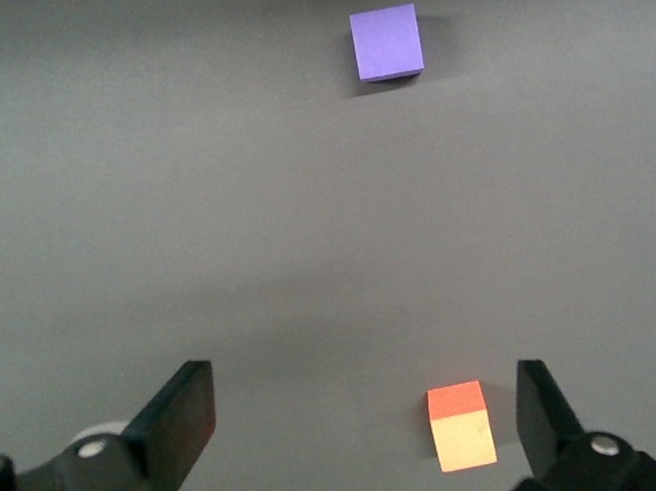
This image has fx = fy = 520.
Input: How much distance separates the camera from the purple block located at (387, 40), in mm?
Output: Approx. 478 mm.
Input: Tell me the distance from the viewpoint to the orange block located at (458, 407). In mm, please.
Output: Approx. 555 mm.
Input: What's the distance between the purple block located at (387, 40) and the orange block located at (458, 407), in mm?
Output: Approx. 386 mm.
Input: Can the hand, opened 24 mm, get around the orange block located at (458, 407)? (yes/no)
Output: No.
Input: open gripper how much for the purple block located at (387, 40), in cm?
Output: Approx. 6.1 cm.
